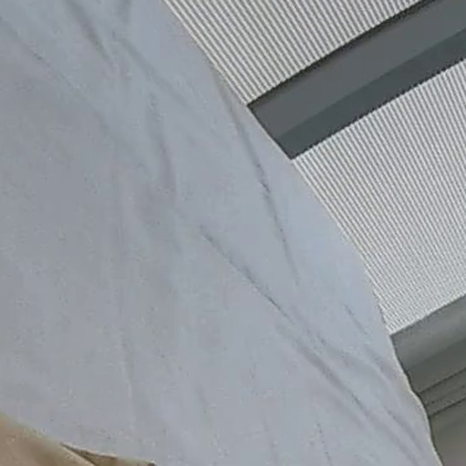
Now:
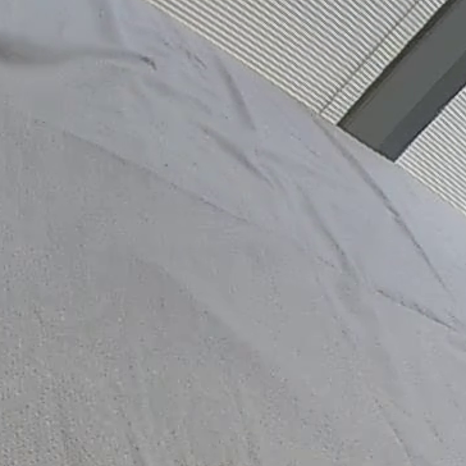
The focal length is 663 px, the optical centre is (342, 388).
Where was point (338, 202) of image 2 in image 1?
[197, 137]
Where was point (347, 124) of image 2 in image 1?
[252, 105]
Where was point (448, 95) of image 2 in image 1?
[364, 108]
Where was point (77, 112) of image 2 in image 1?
out of view
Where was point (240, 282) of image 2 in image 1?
out of view
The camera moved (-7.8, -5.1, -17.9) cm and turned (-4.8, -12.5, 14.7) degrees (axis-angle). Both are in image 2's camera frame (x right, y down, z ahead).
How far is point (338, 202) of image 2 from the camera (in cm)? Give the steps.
In image 1: (197, 137)
Lens distortion: too large to triangulate
Depth ≈ 87.3 cm
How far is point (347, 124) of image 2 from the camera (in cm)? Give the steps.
In image 1: (252, 105)
Lens distortion: too large to triangulate
Depth ≈ 146.9 cm
